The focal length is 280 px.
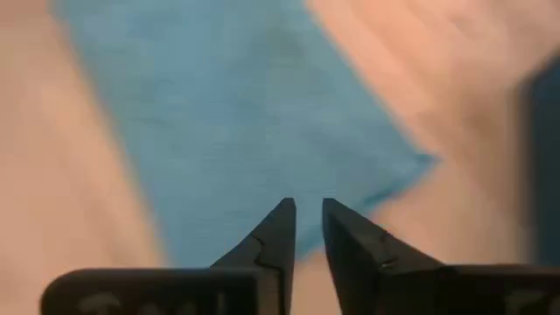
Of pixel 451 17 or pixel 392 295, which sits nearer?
pixel 392 295

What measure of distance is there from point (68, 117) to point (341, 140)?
162 mm

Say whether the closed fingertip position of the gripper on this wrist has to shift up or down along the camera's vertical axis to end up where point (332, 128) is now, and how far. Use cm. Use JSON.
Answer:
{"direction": "up", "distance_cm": 3.8}

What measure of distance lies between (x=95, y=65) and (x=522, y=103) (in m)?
0.30

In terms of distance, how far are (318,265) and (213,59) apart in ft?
0.47

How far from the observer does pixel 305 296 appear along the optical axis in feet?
0.48

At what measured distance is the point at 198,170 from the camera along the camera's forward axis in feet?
0.53

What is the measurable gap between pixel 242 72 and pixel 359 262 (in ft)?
0.50

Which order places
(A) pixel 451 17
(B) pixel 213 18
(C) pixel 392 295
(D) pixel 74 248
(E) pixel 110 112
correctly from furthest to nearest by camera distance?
(A) pixel 451 17 → (B) pixel 213 18 → (E) pixel 110 112 → (D) pixel 74 248 → (C) pixel 392 295

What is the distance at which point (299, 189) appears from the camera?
166mm

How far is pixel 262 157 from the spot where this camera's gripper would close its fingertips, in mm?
67

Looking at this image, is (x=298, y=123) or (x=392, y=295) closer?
(x=392, y=295)

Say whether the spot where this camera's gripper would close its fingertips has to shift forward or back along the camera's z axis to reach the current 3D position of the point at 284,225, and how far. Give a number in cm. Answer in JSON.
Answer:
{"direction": "back", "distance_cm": 3.0}

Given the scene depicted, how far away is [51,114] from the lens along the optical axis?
15.9 centimetres

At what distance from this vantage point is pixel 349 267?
7.5cm

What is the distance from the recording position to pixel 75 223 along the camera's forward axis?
14.3cm

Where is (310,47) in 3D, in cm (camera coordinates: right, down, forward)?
(2.1, -8.0, 20.4)

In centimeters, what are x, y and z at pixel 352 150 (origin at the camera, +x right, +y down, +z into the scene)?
(4.5, -0.5, 18.0)

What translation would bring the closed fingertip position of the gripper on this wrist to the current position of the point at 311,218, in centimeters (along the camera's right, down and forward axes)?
(0.7, 1.5, 5.2)

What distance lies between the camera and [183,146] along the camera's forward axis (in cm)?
16.5

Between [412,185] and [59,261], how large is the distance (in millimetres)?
197

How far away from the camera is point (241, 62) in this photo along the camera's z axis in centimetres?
19.1

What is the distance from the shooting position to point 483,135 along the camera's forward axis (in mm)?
200

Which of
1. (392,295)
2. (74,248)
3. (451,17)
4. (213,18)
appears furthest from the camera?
(451,17)

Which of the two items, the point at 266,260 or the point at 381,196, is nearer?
the point at 266,260

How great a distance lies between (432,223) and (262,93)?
0.13 metres

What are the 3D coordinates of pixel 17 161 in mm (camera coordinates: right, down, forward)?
(-139, 1, 148)
